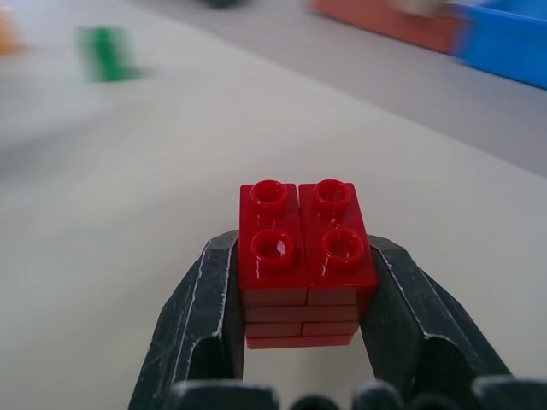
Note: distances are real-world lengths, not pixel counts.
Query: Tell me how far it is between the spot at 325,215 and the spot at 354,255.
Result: ~14 millimetres.
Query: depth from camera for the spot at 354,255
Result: ~72 millimetres.
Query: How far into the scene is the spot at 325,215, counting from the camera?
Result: ~82 millimetres.
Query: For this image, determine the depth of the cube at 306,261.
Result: ~74 millimetres.
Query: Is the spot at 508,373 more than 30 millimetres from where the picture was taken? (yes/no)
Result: Yes.
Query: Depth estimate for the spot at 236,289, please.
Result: ~71 millimetres.
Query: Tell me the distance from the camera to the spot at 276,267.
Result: ~72 millimetres.
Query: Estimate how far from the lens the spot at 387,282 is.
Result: ~69 millimetres.
